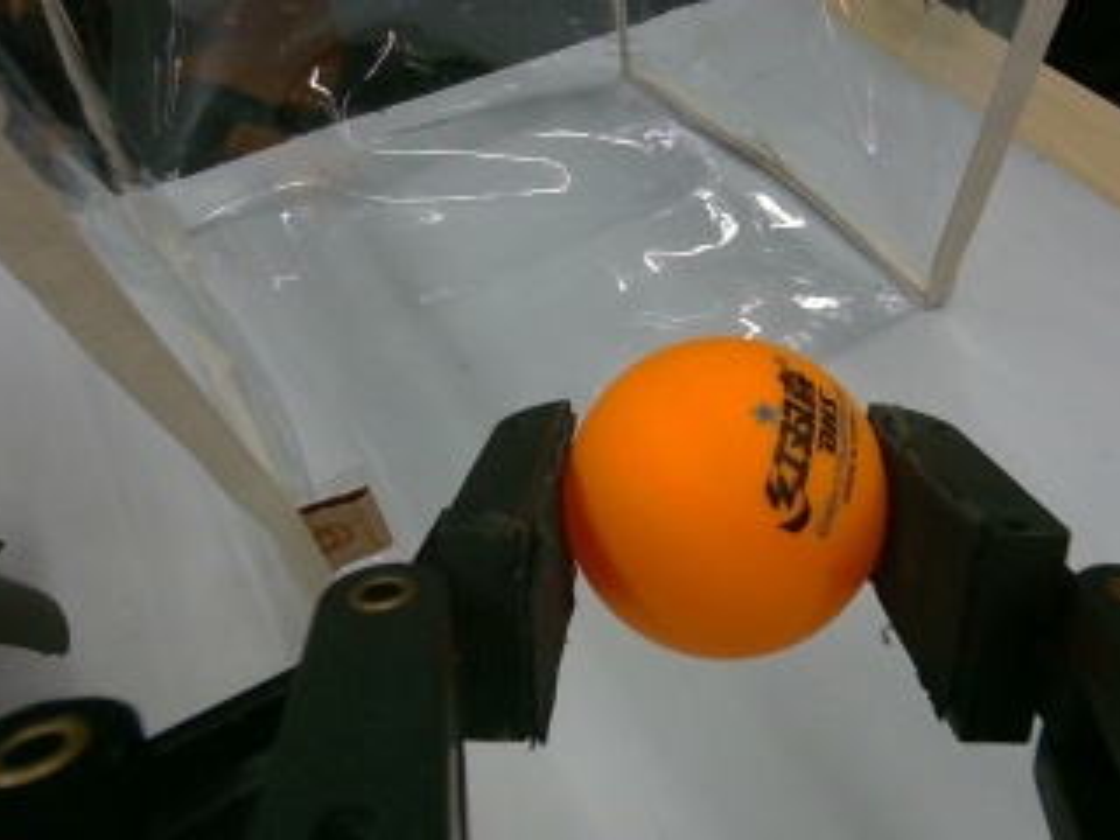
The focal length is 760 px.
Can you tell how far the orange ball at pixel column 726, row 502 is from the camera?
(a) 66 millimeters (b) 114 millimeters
(a) 66 millimeters

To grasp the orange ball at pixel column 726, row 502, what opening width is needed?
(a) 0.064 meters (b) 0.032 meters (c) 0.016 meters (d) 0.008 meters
(b) 0.032 meters

